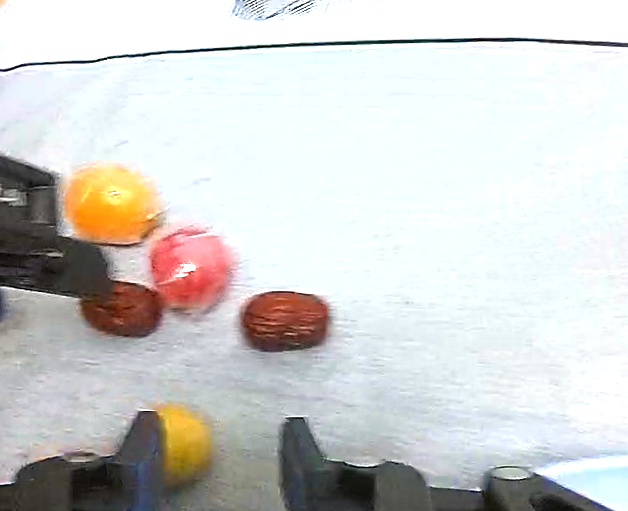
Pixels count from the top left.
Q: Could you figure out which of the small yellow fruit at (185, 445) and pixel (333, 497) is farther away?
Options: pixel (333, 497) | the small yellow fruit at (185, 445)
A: the small yellow fruit at (185, 445)
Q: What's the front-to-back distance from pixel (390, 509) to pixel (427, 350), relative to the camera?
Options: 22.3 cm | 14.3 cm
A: 14.3 cm
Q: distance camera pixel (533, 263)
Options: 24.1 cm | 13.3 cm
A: 24.1 cm
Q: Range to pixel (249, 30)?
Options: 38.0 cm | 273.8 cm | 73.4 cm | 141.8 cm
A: 38.0 cm
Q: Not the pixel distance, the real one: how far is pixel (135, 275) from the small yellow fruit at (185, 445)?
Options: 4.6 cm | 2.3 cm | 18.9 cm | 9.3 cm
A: 9.3 cm
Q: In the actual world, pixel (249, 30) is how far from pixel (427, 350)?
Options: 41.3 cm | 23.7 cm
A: 23.7 cm
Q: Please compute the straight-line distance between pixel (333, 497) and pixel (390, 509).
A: 1.8 cm.
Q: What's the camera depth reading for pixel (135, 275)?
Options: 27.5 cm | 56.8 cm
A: 27.5 cm
